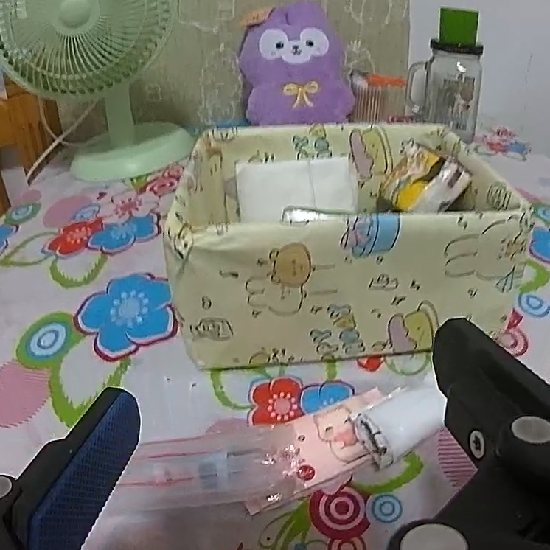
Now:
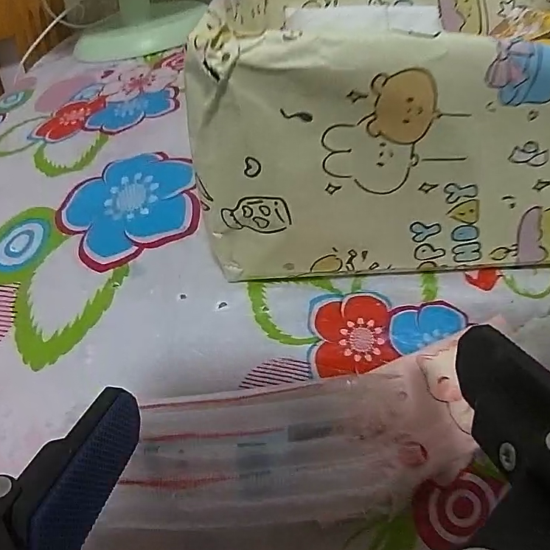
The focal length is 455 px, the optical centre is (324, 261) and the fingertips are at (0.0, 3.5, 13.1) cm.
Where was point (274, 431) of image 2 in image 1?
[219, 454]
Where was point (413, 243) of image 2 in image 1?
[314, 343]
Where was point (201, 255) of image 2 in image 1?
[180, 352]
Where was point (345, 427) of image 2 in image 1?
[263, 455]
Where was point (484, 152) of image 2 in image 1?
[350, 286]
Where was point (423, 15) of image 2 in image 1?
[337, 166]
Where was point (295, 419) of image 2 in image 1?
[232, 449]
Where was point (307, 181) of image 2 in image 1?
[240, 310]
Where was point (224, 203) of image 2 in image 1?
[191, 322]
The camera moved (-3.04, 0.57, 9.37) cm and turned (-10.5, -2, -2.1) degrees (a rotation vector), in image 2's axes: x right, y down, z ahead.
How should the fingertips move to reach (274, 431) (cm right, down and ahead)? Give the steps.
Same point in image 1: (219, 454)
Lens distortion: too large to triangulate
Depth ≈ 13.3 cm
Right of the camera ≈ -1.6 cm
Down from the camera ≈ 5.2 cm
From the fingertips = (right, down, depth) − fingertips = (-1.6, 5.2, 13.3) − (0.0, 3.5, 13.1) = (-1.6, 1.7, 0.2) cm
Is that point where the fingertips would close? maybe
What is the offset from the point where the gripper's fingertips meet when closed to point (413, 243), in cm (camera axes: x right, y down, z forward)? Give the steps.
Same point in image 1: (314, 343)
Lens distortion: small
Without the rotation = (314, 343) rotated by (10.5, 2, 2.1) degrees = (329, 259)
Parallax in x = 329 − 413 = -84 px
Pixels from centre = 329 − 324 = 5 px
Depth = (focal length × move right − pixels from centre × move ahead) ÷ parallax = (455 × (-3.04) − 5 × 9.37) ÷ (-84) = (-1383.2 − 46.85) ÷ (-84) = -1430.05 ÷ (-84) = 17.0 cm
Right of the camera = (x − centre x) × depth ÷ focal length = (413 − 324) × 17.0 ÷ 455 = 3.3 cm
Down from the camera = (y − centre y) × depth ÷ focal length = (243 − 261) × 17.0 ÷ 455 = -0.7 cm
From the fingertips = (right, down, depth) − fingertips = (3.3, -0.7, 17.0) − (0.0, 3.5, 13.1) = (3.3, -4.2, 3.9) cm
Is that point where the fingertips would close? no
